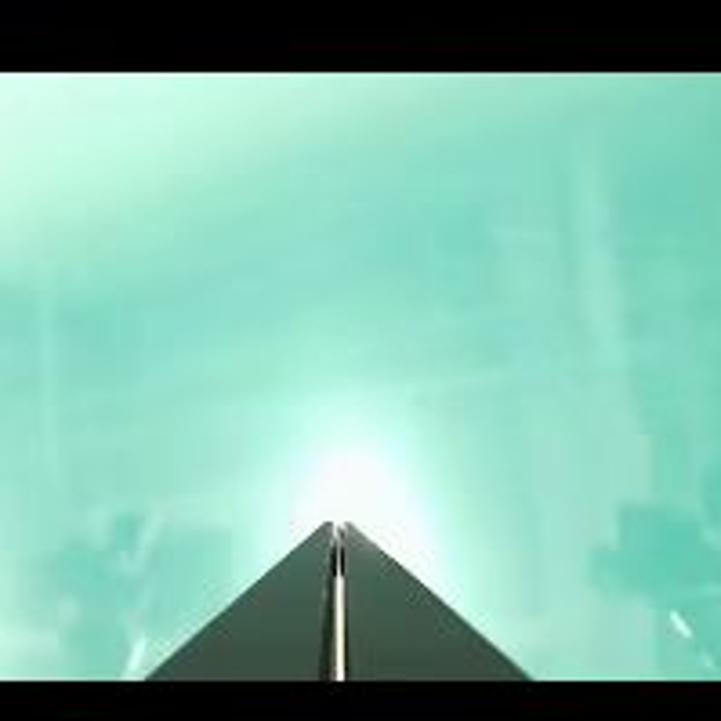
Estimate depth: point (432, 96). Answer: 42.4 cm
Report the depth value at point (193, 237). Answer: 47.1 cm
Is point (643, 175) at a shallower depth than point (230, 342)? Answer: yes
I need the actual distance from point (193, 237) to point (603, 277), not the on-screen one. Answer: 22.3 cm
